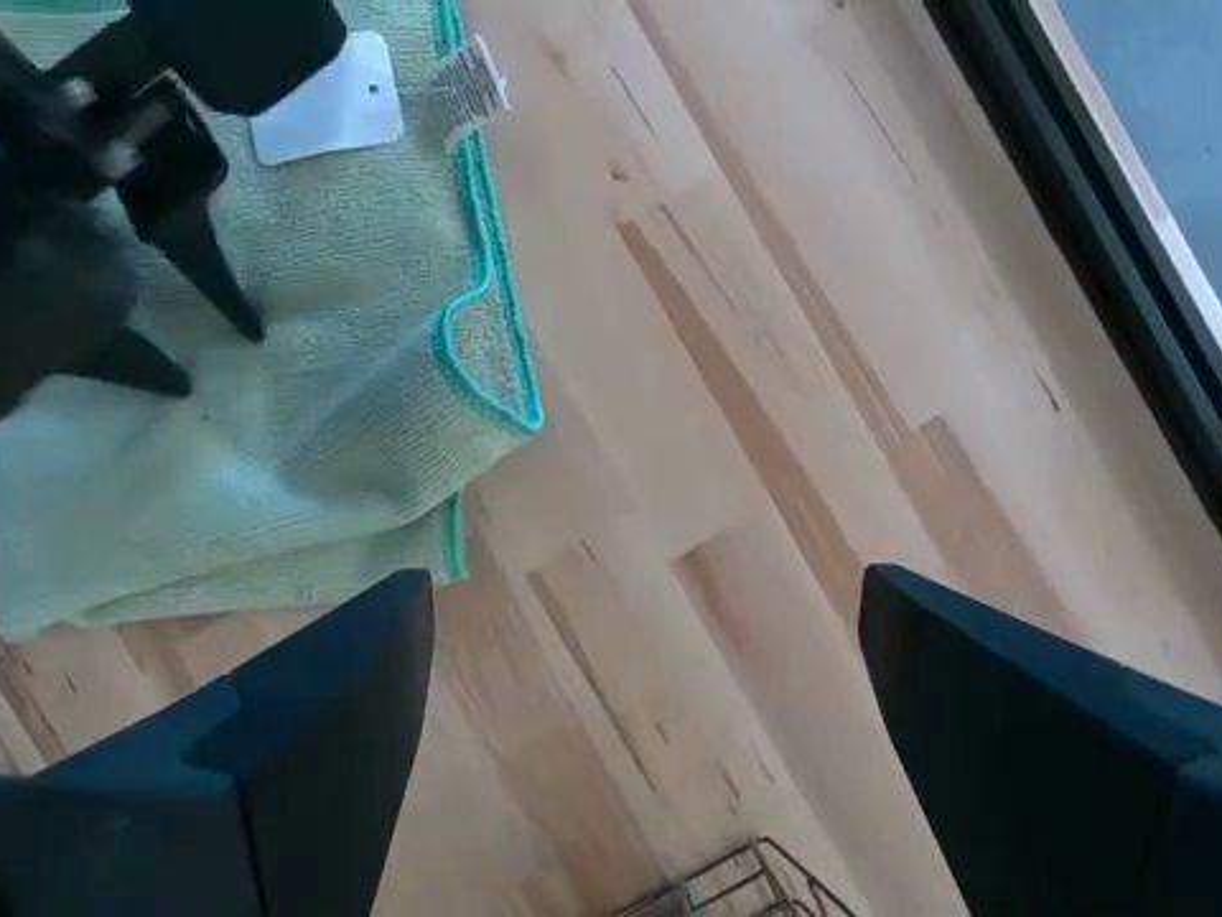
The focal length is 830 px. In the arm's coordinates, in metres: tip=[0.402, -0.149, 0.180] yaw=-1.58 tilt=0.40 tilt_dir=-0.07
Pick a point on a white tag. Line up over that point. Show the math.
White tag: pixel (339, 113)
Spot straight below the gripper: (586, 533)
Offset right in the image: about -0.088 m
Offset up in the image: about 0.146 m
Image right, in the arm's axes = (cos(yaw), sin(yaw)) = (cos(-1.58), sin(-1.58)) = (-0.009, -1.000)
Image up, in the arm's axes = (-sin(yaw), cos(yaw)) = (1.000, -0.009)
Move = offset right * image right + offset up * image up = -0.088 * (-0.009, -1.000) + 0.146 * (1.000, -0.009) = (0.147, 0.087) m
New position = tip + move = (0.402, -0.149) + (0.147, 0.087) = (0.549, -0.062) m
Distance to move = sqrt(0.147^2 + 0.087^2) = 0.171 m
Lined up already (within 0.02 m)? 0.171 >= 0.02, so no
